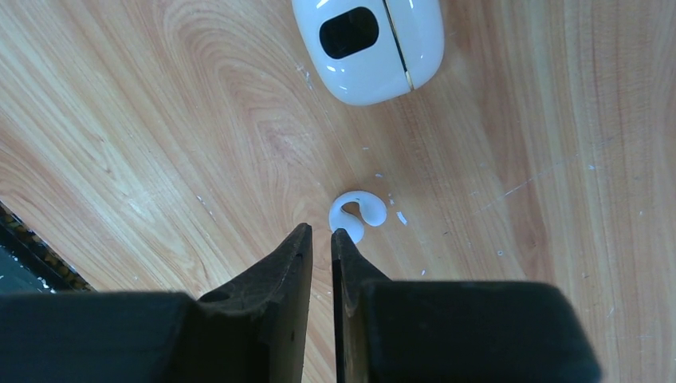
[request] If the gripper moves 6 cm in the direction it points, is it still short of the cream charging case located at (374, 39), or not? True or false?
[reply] False.
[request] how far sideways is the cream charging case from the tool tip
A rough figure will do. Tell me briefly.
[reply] 2 cm right, more or less.
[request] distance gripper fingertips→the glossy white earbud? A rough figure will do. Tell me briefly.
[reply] Something like 3 cm.
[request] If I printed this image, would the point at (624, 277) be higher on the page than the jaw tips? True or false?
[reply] False.
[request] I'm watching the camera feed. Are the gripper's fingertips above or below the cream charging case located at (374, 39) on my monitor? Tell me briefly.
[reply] The gripper's fingertips appear below the cream charging case located at (374, 39) in the image.
